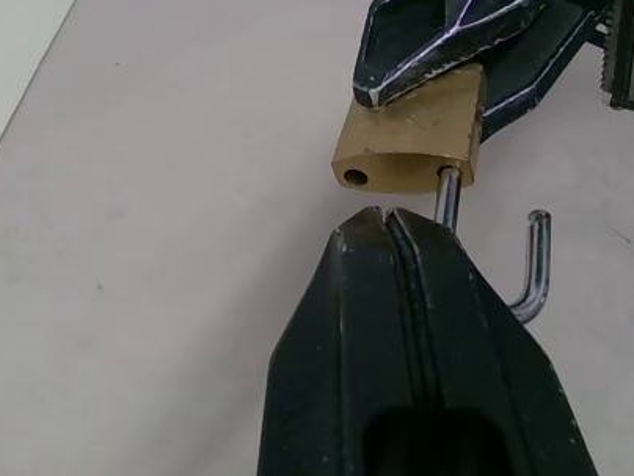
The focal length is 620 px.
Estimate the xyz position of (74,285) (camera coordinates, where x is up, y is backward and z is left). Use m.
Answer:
(-0.019, -0.263, 0.102)

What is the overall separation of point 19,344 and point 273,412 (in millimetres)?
215

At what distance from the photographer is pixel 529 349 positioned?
67 mm

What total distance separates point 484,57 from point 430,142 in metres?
0.022

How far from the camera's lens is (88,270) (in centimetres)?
26.7

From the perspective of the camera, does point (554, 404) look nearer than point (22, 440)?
Yes

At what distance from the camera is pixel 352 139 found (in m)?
0.110

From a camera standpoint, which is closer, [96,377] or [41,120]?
[96,377]

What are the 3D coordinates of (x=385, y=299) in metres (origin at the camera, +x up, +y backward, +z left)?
(-0.007, -0.070, -0.008)

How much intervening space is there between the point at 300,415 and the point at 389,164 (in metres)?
0.057

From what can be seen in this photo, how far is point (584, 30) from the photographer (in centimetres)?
11.9

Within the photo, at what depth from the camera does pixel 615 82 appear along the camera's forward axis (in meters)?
0.156

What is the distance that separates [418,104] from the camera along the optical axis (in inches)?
4.26

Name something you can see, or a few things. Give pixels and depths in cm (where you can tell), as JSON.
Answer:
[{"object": "padlock", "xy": [410, 140], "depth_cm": 10.6}, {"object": "shackle", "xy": [535, 267]}]

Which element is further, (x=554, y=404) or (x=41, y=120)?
(x=41, y=120)

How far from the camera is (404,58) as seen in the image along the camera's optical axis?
10.4cm

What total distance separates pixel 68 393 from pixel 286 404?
0.640ft

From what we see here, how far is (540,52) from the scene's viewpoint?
114 millimetres
